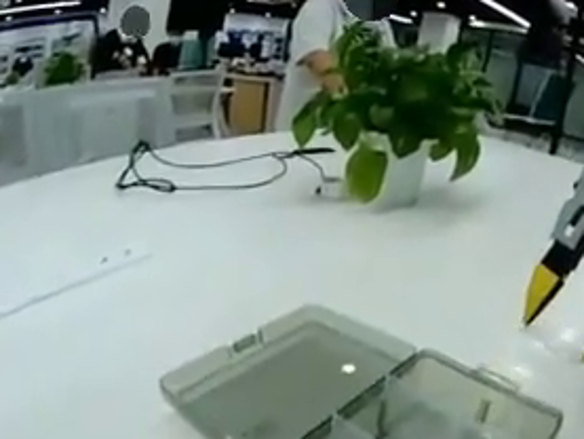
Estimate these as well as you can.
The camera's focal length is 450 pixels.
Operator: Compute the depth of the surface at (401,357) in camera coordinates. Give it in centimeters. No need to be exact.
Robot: It's 32 cm away.
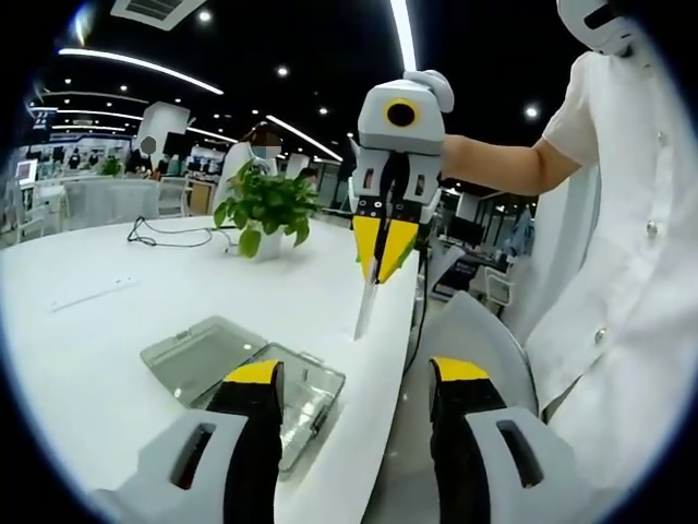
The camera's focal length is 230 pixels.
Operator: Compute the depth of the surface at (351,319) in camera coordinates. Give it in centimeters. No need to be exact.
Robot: It's 51 cm away.
